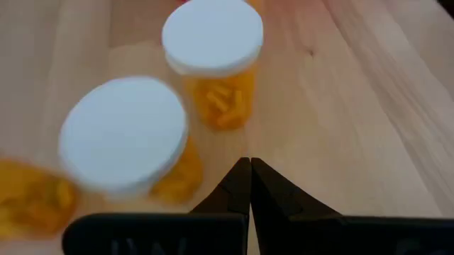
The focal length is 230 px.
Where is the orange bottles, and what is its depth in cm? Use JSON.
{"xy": [124, 138], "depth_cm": 7.9}
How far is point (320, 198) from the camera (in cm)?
13.3
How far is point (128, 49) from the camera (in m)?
0.195
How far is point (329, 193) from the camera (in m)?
0.134
